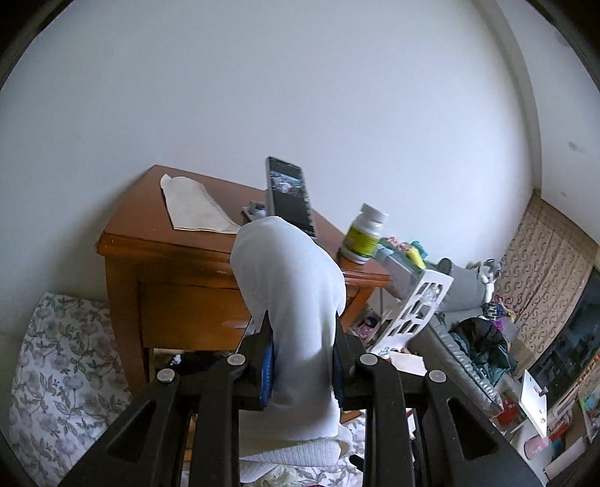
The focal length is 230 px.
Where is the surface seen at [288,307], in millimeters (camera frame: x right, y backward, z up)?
(-5, -104, -23)

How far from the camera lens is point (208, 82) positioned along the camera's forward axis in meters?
0.40

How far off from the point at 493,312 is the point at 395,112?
229.9 centimetres

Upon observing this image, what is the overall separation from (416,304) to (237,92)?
1.03m

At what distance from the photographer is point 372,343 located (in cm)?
96.6

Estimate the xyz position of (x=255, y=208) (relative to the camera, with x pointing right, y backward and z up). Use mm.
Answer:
(-81, -412, 89)

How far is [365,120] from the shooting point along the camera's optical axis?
619 mm

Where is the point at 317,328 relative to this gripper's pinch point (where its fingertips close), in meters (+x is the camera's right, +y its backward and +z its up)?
(0.009, 0.030, 0.002)

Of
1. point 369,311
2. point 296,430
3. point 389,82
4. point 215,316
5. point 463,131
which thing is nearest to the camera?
point 296,430

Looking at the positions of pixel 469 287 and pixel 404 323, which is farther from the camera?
pixel 469 287

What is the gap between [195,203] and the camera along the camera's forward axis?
34.0 cm

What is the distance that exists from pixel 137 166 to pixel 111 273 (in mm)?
383

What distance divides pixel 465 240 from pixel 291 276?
164.6 centimetres

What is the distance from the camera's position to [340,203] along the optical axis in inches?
29.75

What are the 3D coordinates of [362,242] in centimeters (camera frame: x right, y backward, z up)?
(10.9, -38.7, 2.6)

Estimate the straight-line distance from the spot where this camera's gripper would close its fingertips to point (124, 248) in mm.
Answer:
210

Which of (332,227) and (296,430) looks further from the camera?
(332,227)

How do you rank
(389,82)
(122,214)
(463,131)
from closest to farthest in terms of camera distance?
(122,214) < (389,82) < (463,131)

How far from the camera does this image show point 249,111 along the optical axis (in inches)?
19.25

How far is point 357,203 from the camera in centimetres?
78.3

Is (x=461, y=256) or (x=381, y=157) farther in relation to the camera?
(x=461, y=256)

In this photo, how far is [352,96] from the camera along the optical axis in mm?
561

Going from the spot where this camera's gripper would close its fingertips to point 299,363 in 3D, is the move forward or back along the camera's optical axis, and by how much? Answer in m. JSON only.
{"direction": "back", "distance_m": 0.040}

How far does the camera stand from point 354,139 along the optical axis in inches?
25.33

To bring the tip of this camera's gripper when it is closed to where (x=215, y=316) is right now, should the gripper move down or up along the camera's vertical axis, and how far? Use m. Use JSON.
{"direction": "down", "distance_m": 0.058}

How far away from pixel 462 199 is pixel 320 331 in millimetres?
1360

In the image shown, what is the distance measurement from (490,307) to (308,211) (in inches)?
99.46
